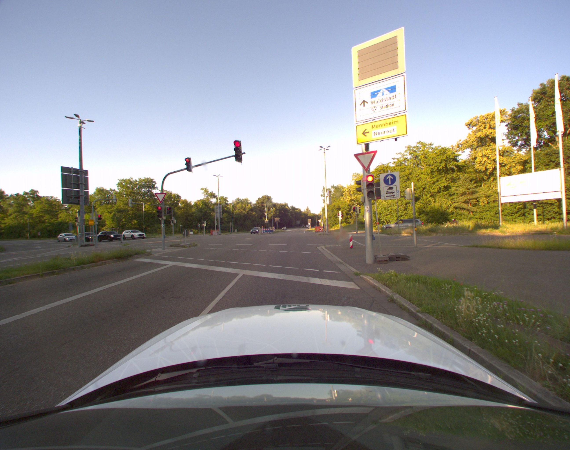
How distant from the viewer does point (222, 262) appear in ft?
29.1

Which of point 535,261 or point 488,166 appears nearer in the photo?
point 535,261

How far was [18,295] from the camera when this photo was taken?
4995 millimetres

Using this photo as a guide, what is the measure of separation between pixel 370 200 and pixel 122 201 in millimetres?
80549

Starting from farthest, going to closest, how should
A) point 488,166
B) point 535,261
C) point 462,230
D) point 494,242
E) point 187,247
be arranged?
point 488,166
point 462,230
point 187,247
point 494,242
point 535,261

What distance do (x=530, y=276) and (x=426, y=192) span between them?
42.2 meters

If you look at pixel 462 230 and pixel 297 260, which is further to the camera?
pixel 462 230

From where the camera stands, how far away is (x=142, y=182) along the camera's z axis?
70.7m

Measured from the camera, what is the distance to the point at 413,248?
10760 mm

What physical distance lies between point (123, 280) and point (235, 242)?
512 inches

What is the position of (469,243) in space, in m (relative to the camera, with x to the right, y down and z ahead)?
(10.43, 1.13, 12.33)

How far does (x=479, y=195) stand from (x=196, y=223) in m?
68.7

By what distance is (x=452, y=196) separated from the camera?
4191 centimetres

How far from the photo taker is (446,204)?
121ft

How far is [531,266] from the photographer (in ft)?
19.2

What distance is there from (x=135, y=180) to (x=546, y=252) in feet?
282

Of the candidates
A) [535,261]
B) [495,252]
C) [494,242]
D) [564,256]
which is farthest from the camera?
[494,242]

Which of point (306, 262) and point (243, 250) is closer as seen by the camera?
point (306, 262)

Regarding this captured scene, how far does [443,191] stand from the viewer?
142 ft

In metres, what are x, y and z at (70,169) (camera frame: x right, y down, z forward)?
(-24.75, -6.03, 24.16)

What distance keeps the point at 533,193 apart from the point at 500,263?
1623cm

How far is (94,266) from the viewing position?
28.5 feet

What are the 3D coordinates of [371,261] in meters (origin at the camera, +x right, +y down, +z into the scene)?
(3.04, 1.38, 7.81)
